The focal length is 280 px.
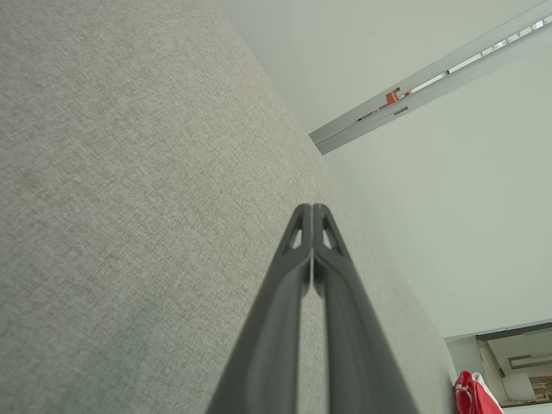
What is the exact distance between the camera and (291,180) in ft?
1.016

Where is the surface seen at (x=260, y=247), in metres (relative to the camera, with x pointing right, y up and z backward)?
(-0.012, -0.033, -0.230)

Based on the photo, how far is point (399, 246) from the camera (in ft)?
2.855

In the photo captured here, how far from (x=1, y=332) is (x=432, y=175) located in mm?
807

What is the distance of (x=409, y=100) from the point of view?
2.034 ft

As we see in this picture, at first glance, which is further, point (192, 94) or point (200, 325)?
point (192, 94)

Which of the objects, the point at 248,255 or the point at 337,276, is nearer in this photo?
the point at 337,276

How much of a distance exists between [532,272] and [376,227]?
522 millimetres

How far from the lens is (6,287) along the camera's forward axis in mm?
119

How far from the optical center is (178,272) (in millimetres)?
173

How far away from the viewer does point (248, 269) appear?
0.700 feet

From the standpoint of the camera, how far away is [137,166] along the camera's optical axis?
17.7 cm

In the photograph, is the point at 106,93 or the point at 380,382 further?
the point at 106,93

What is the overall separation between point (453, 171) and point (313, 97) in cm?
41.7

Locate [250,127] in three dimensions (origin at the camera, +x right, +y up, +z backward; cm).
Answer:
(-2.5, 8.2, -28.6)

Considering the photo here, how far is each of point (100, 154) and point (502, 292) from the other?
116.6 centimetres

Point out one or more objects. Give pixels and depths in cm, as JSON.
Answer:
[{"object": "pale metal rail", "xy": [452, 69], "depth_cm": 55.6}]

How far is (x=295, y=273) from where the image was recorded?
7.4 cm
